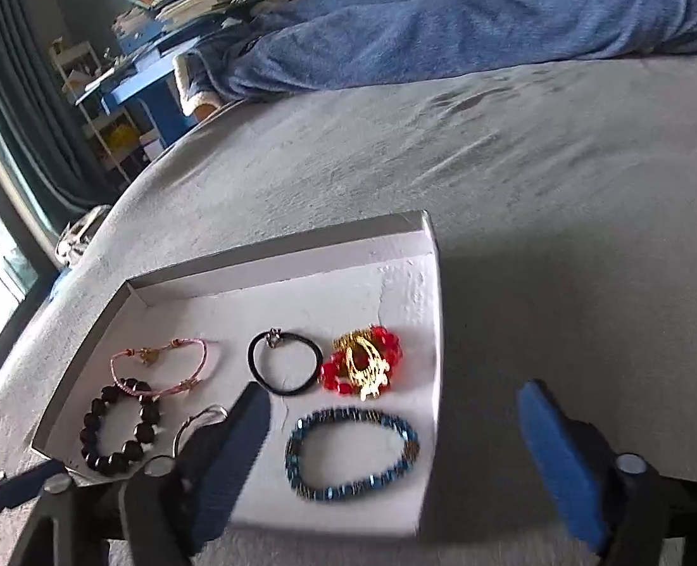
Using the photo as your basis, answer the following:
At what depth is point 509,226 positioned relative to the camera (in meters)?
0.261

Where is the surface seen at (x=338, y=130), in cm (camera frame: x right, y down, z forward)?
(-1.9, -22.6, 54.6)

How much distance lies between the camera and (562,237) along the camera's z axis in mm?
234

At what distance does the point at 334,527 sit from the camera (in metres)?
0.147

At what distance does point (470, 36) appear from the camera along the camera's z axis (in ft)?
2.144

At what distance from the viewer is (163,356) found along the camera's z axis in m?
0.283

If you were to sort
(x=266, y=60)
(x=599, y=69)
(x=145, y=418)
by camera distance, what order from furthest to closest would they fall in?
1. (x=266, y=60)
2. (x=599, y=69)
3. (x=145, y=418)

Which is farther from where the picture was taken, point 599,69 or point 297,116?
point 297,116

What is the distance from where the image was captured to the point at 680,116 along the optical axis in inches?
11.94

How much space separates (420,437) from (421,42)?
0.794 metres

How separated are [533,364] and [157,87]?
2038 mm

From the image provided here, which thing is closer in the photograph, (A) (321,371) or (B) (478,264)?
(A) (321,371)

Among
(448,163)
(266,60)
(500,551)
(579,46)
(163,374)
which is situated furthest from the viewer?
(266,60)

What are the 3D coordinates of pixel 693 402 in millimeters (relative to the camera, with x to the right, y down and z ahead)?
(156, 56, 120)

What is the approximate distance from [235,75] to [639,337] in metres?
0.998

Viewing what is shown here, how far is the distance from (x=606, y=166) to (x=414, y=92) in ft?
1.409

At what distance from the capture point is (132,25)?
4.311 feet

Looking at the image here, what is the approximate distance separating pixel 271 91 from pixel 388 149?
591 mm

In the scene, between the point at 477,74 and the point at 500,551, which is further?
the point at 477,74

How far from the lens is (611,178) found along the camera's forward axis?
26.4 cm

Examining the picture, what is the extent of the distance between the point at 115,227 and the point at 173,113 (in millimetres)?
1487

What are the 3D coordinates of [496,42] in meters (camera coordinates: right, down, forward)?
(0.284, -0.489, 0.636)

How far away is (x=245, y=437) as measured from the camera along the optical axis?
9.4 centimetres
